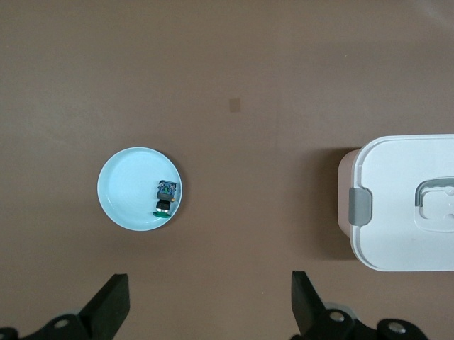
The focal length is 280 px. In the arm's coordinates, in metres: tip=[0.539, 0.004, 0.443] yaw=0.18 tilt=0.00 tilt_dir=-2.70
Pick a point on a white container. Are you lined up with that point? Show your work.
White container: at (396, 205)
Spot straight below the gripper: (225, 183)
Offset right in the picture ≈ 0.290 m
Offset up in the picture ≈ -0.025 m
Picture right, in the arm's axes = (cos(yaw), sin(yaw)) = (cos(0.18), sin(0.18)) = (0.984, 0.179)
Picture up, in the arm's axes = (-sin(yaw), cos(yaw)) = (-0.179, 0.984)
Move = offset right · picture right + offset up · picture up = 0.290 · (0.984, 0.179) + (-0.025) · (-0.179, 0.984) = (0.290, 0.027) m
Target = tip + move = (0.539, 0.004) + (0.290, 0.027) = (0.829, 0.031) m
Length of the move = √(0.290² + 0.027²) = 0.291 m
Lined up (within 0.02 m)? 0.291 ≥ 0.02, so no
